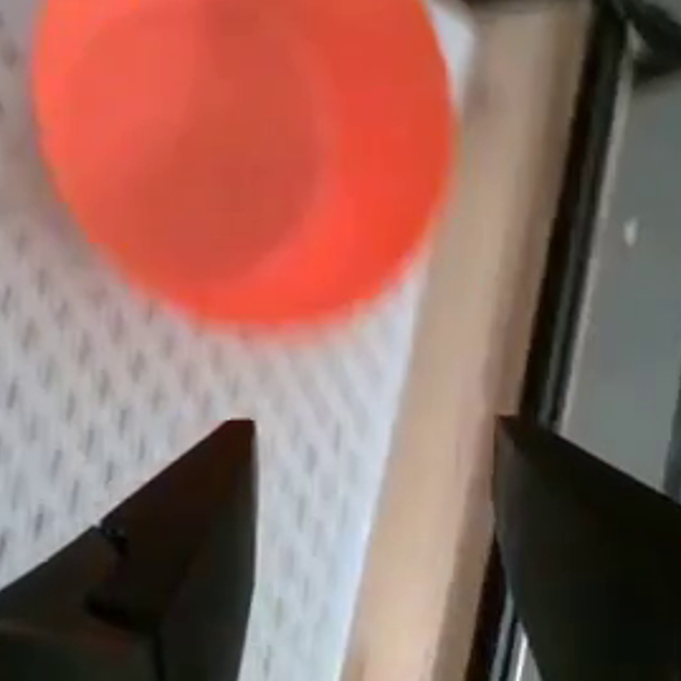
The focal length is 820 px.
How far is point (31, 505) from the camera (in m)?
0.225
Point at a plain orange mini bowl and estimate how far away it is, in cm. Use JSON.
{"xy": [244, 105], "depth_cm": 25.3}
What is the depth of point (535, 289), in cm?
49.9
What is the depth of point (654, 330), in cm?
183.7
